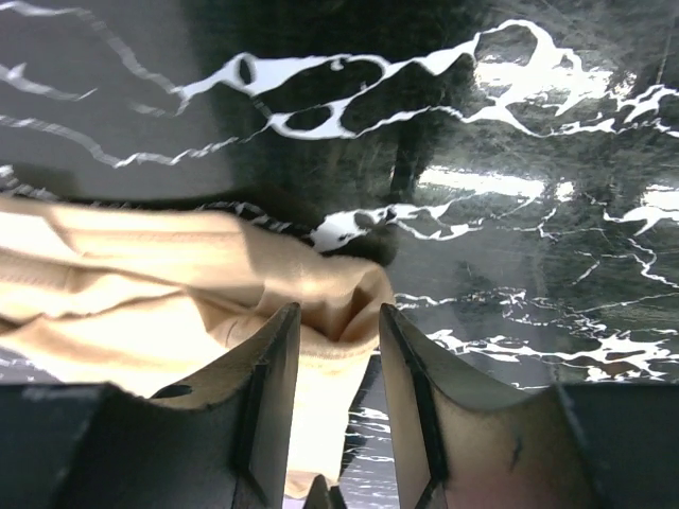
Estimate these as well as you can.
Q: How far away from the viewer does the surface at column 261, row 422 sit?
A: 8.0 cm
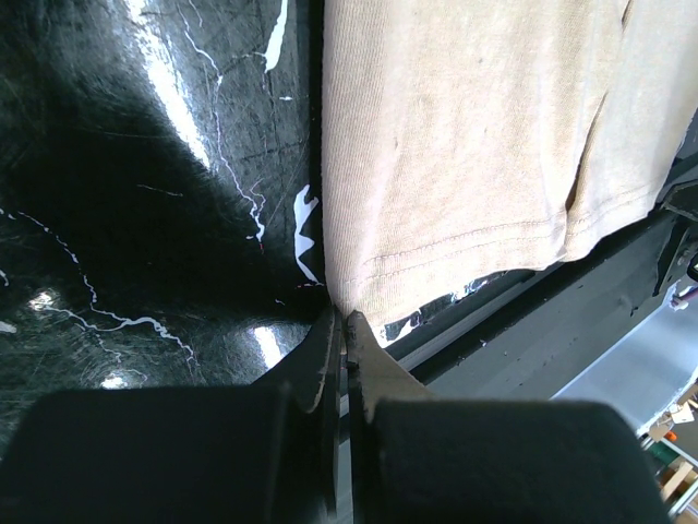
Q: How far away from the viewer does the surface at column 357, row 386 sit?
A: 8.1 cm
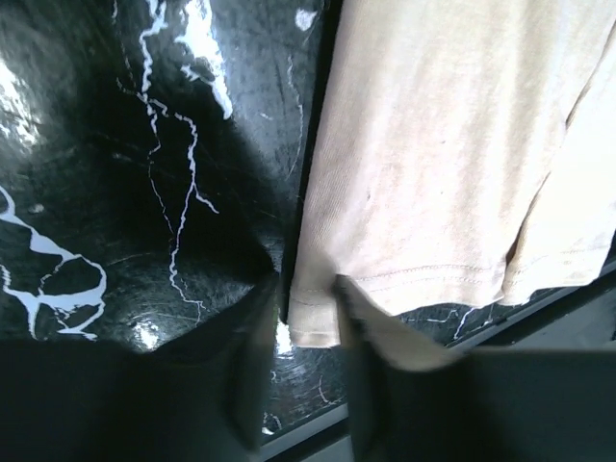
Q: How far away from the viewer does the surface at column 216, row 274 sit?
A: 13.9 cm
